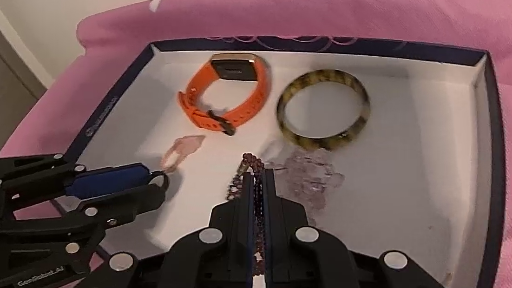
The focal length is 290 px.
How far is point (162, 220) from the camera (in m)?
0.17
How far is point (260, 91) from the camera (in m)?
0.19
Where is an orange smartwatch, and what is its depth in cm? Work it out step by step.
Pixel: (223, 66)
Edge pixels: (195, 125), (260, 58)
Apparent span = √((260 - 195)² + (125 - 58)²) = 93 px
True span ≈ 6.7 cm
Distance = focal length × true span / apparent span = 290 × 6.7 / 93 = 20.9 cm
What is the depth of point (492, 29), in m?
0.15
